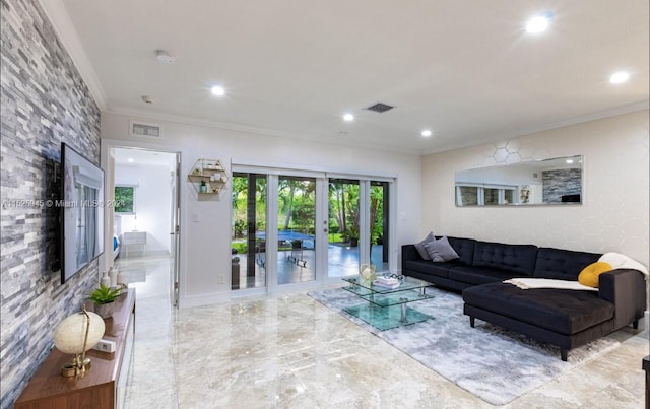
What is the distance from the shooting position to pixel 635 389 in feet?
7.22

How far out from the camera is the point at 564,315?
256cm

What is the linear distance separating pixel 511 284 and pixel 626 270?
1.02 m

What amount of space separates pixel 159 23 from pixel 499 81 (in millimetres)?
2731

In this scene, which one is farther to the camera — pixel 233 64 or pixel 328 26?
pixel 233 64

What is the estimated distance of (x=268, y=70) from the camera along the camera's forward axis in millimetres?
2654

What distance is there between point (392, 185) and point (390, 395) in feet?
13.5

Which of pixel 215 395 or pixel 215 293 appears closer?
pixel 215 395

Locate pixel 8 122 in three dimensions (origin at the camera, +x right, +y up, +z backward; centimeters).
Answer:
(-136, 35, -136)

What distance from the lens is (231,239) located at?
4.29 meters

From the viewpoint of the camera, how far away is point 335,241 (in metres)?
5.32

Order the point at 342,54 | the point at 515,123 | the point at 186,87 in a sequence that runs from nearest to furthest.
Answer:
the point at 342,54, the point at 186,87, the point at 515,123

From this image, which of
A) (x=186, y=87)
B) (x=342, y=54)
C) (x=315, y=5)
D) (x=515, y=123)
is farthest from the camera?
(x=515, y=123)

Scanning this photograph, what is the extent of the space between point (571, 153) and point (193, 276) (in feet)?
16.3

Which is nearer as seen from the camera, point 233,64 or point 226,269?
point 233,64

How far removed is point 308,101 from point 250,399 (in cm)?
274

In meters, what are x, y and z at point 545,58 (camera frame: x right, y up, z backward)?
(1.67, 1.10, -2.39)

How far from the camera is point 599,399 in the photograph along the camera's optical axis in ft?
6.86

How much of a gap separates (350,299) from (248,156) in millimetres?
2423

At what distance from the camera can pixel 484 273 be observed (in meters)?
4.12

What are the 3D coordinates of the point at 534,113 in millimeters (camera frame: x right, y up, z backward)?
(2445, 1065, -3695)

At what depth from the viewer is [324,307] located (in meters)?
4.01

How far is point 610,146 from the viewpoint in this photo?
3592 millimetres
